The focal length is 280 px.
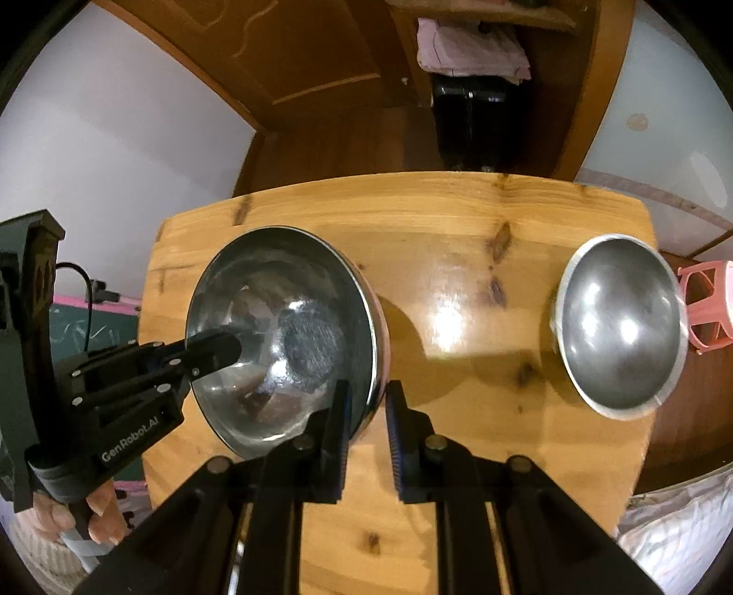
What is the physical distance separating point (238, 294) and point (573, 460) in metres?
0.268

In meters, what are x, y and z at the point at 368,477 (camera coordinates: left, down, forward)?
(-0.001, 0.135, 0.206)

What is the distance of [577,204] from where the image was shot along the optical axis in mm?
175

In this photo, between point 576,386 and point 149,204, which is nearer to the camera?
point 576,386

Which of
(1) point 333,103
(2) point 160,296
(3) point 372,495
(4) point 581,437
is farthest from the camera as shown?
(1) point 333,103

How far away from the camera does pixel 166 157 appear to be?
2.454 ft

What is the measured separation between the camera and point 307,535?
8.47 inches

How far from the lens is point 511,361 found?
18.3cm

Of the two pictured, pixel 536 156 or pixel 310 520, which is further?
pixel 536 156

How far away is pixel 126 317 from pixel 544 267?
79.8 centimetres

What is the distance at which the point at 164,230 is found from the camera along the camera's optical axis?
1.169 ft

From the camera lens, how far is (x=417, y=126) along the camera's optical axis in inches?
37.78

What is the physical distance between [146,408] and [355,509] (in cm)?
20.1

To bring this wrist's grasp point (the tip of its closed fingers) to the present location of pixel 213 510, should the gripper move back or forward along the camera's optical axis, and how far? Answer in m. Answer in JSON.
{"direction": "back", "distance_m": 0.083}

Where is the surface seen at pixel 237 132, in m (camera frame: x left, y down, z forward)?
(0.642, -0.912, 1.065)

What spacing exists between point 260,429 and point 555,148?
675mm

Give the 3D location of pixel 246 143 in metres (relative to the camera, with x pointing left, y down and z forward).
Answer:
(0.618, -0.883, 1.146)

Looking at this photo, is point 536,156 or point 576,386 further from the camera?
point 536,156

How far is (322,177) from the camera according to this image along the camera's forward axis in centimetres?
106.7

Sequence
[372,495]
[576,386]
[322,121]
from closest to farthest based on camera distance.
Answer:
[576,386]
[372,495]
[322,121]

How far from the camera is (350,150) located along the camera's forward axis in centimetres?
104.3

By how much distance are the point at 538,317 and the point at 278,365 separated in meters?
0.182

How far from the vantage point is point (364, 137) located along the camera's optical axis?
1031 mm

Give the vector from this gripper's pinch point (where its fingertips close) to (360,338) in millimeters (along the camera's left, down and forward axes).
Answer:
(4, -26, 1)

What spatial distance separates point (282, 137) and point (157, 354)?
4.798 ft

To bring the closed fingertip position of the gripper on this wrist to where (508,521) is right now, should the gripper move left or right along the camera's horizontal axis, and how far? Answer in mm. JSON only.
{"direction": "right", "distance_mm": 33}

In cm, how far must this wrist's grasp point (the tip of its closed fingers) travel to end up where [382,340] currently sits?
3.0
